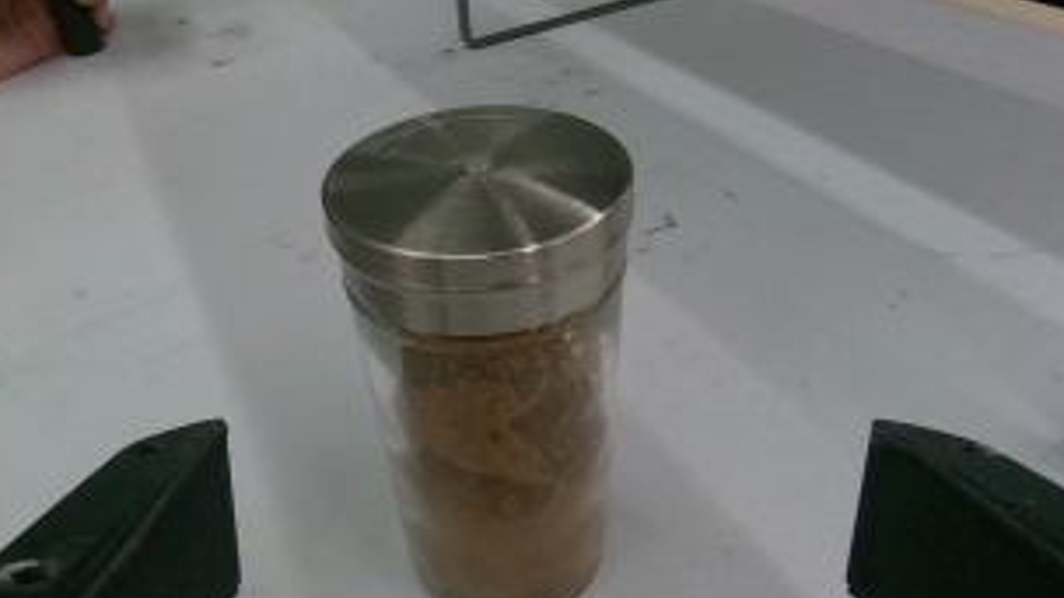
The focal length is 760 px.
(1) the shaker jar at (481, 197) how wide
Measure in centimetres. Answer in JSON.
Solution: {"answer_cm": 4}
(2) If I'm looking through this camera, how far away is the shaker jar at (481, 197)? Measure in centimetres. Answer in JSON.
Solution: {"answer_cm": 11}
